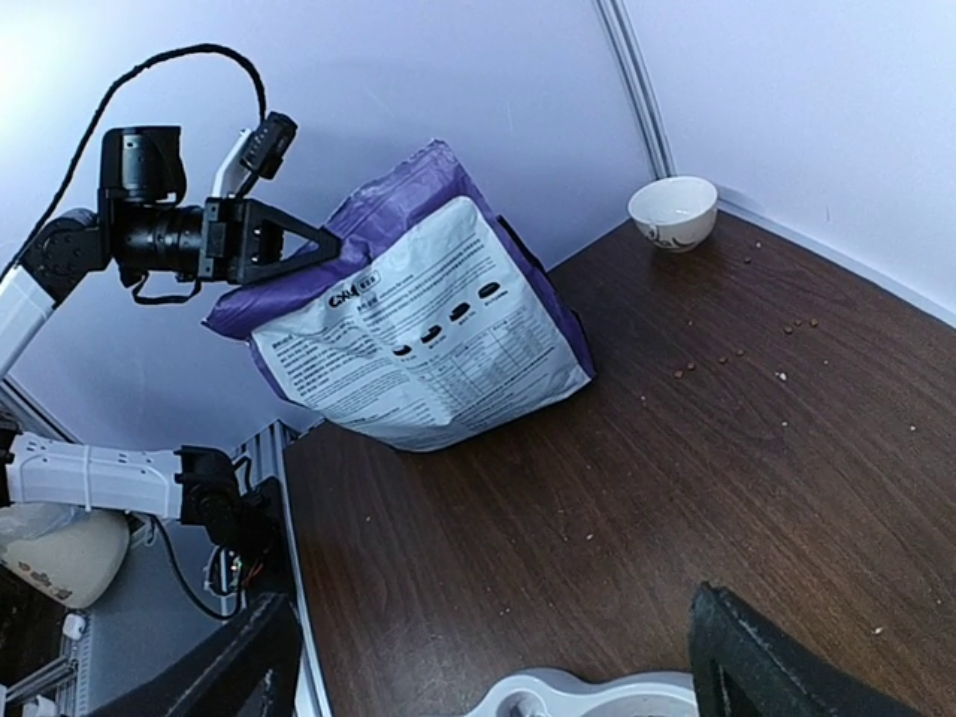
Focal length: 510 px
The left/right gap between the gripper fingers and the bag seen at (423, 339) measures 2 in left.
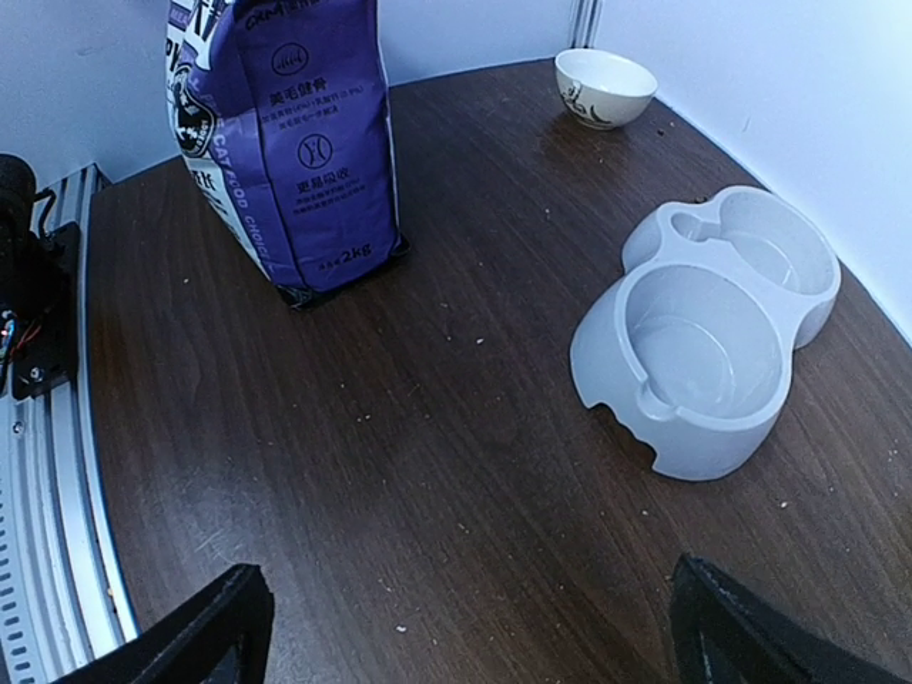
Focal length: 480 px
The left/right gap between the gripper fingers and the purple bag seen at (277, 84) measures 4 in left.
